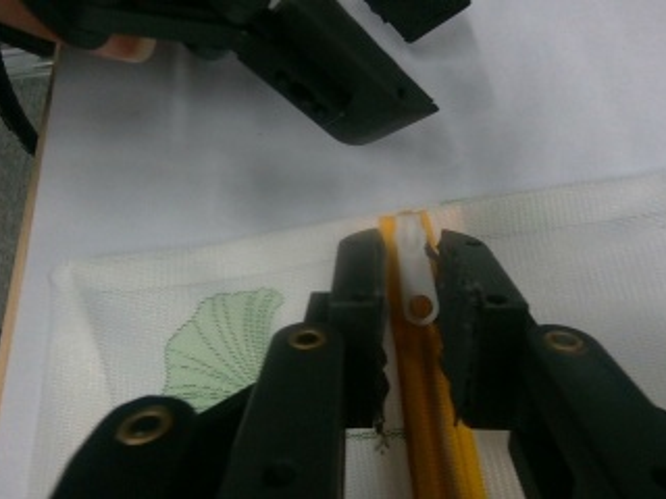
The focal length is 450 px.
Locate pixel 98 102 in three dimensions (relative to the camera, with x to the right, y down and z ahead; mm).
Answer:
(-79, -50, 158)

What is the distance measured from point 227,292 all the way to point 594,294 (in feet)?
0.322

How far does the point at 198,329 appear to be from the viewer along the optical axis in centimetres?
12.4

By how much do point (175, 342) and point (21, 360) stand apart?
46mm

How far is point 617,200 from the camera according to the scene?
121 mm

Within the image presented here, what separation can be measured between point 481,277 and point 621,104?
9.6 centimetres

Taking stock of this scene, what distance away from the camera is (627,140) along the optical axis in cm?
12.5

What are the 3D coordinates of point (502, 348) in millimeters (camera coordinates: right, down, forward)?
(26, 15, 68)

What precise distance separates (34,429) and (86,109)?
0.101 m

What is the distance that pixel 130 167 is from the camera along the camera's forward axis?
5.77 inches

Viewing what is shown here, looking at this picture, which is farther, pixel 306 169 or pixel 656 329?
pixel 306 169

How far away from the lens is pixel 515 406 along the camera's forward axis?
0.234 feet

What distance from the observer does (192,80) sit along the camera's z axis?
0.513 feet

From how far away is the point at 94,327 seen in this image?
128 mm

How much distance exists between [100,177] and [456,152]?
0.111 m

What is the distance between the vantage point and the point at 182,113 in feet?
0.498

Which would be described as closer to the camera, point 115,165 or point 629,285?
point 629,285

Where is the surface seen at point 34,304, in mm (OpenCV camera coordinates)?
(-85, 16, 135)

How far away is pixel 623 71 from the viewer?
13.4 cm

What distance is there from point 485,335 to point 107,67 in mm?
161
